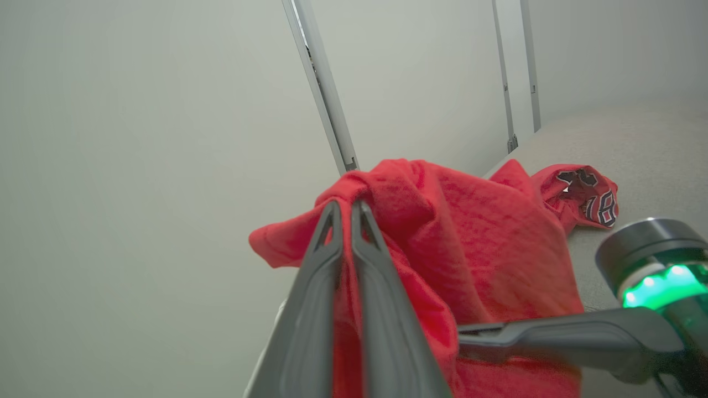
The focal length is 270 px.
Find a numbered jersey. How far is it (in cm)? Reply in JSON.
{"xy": [586, 195], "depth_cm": 41.0}
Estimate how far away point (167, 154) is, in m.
0.497
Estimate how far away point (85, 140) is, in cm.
42.2
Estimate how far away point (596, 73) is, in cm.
100.8
